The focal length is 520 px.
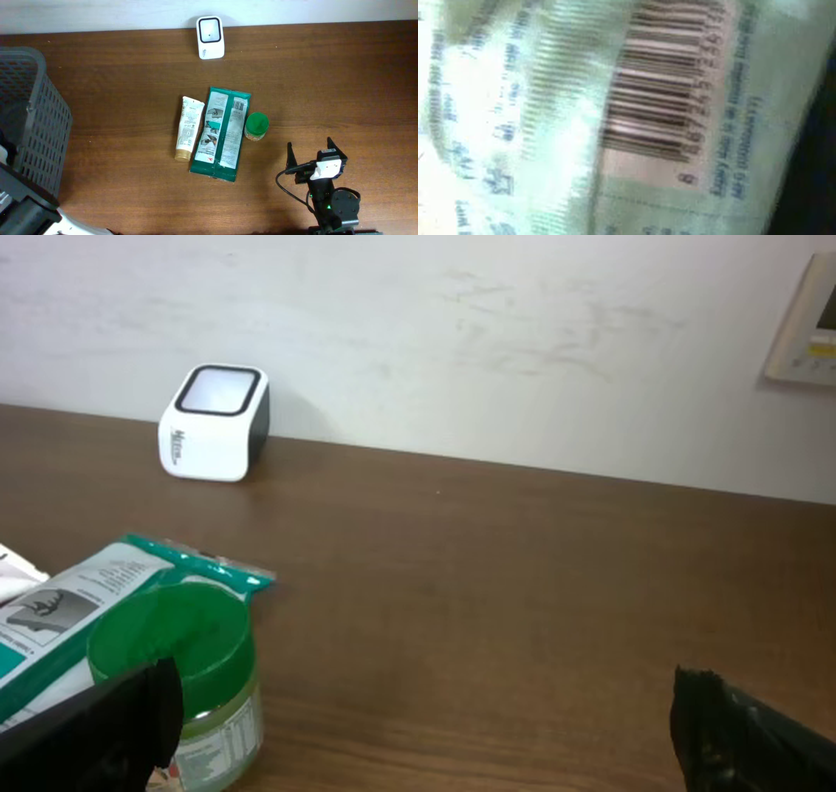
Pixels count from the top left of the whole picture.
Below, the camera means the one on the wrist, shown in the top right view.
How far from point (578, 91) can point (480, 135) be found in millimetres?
20

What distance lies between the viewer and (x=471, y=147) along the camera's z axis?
0.082 m

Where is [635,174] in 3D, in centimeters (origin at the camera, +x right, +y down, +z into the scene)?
(0.1, 0.8, 6.9)

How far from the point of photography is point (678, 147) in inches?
2.68

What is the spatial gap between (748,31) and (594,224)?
33 millimetres

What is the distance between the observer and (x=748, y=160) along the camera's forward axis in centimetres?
6.8

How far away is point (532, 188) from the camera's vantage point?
0.076 metres

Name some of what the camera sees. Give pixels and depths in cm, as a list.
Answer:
- barcode [661, 69]: 6.8 cm
- pale green plastic packet [575, 149]: 7.1 cm

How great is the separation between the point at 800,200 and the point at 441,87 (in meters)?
0.065

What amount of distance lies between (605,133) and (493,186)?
0.022m

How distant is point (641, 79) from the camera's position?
6.9 cm

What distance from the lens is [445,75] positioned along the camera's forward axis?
84 millimetres

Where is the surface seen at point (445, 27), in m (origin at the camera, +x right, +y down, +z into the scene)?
(-0.030, -0.015, 0.085)

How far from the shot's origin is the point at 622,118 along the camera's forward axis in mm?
69

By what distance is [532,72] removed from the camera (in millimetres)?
76
